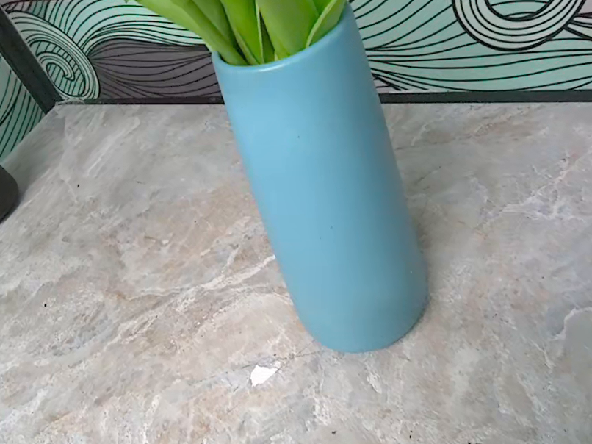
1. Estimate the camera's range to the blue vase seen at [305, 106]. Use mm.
~232mm
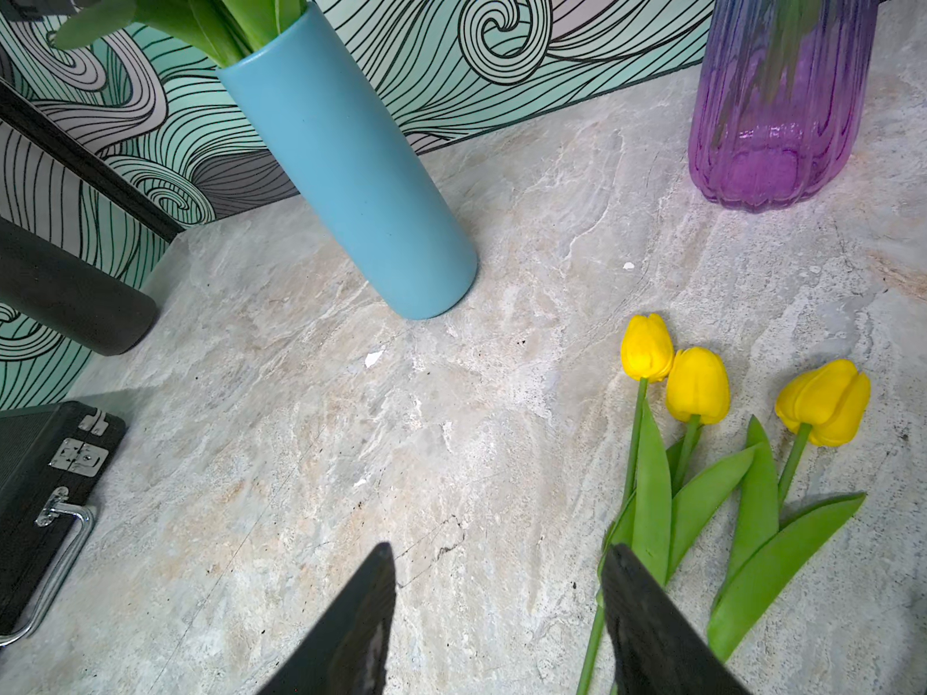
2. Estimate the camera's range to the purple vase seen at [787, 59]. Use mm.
~235mm
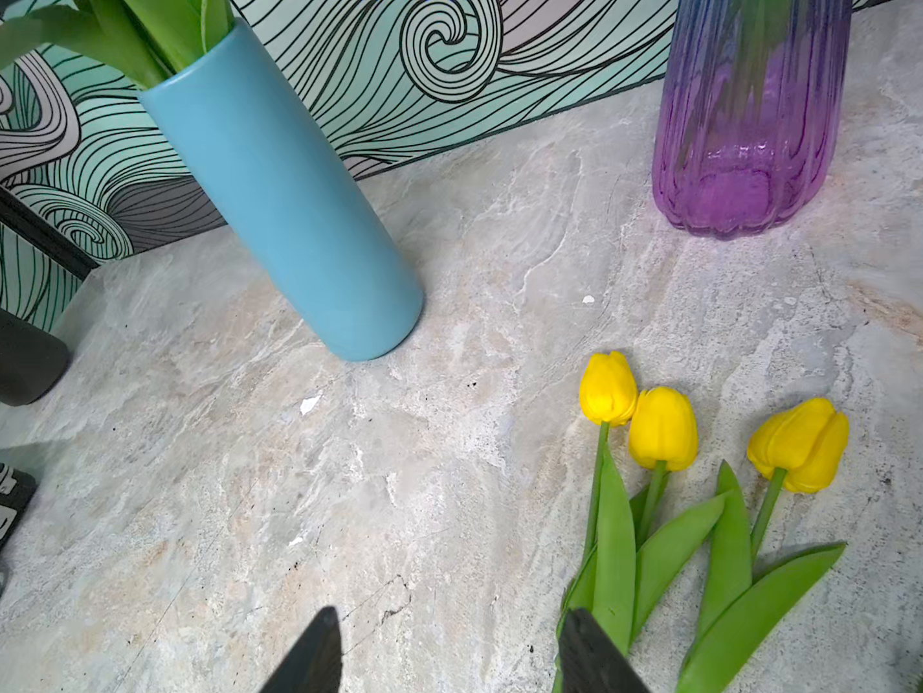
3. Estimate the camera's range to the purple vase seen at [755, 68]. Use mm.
~243mm
